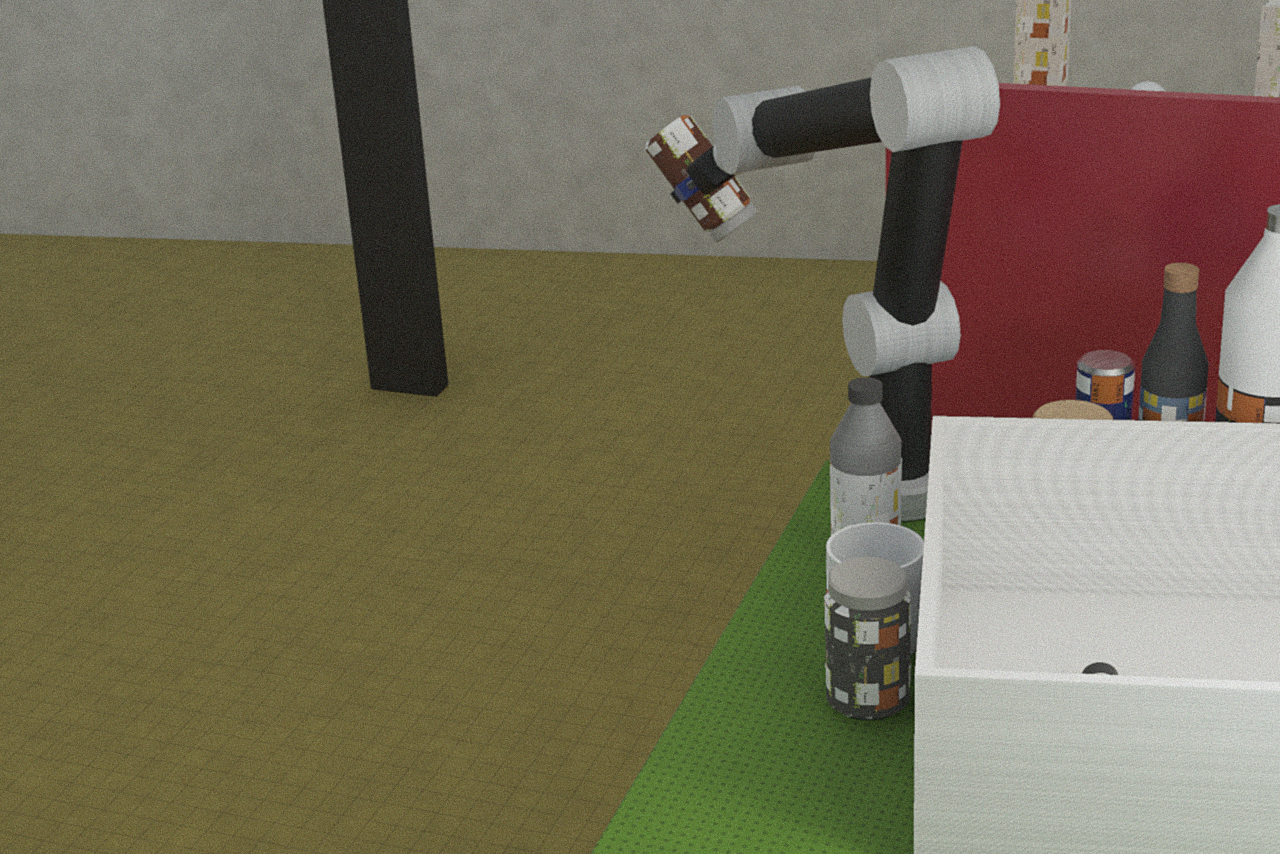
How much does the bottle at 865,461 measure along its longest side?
0.13 m.
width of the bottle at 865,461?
0.06 m.
